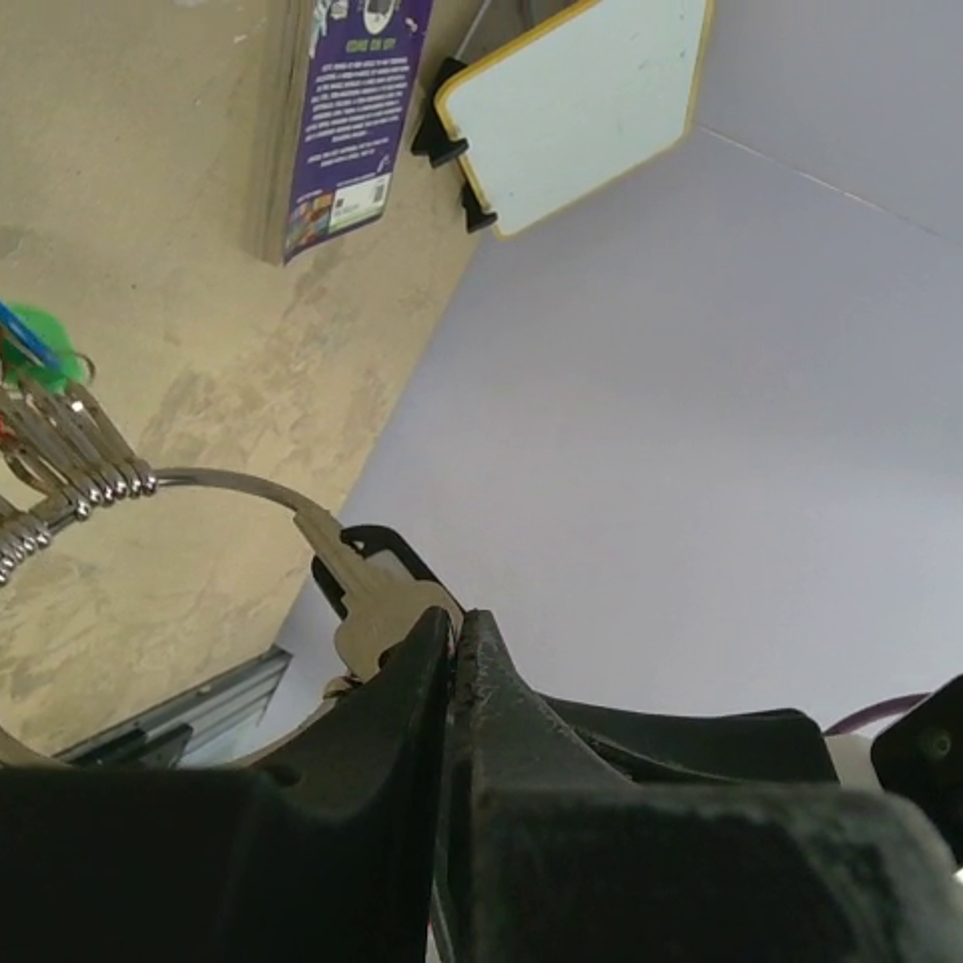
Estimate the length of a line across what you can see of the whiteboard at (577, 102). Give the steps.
Real size ≈ 20.9 cm
Edge pixels: (462, 164), (706, 33)
Apparent size = sqrt((706 - 462)^2 + (164 - 33)^2) = 277 px
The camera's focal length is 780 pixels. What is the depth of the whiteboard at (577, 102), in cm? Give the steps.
Distance from the camera = focal length * real size / apparent size = 780 * 20.9 / 277 = 58.9 cm
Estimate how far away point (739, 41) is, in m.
0.637
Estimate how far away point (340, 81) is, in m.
0.411
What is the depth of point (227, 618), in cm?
71.3
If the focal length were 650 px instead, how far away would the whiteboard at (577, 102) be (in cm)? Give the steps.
Distance from the camera = focal length * real size / apparent size = 650 * 20.9 / 277 = 49.0 cm
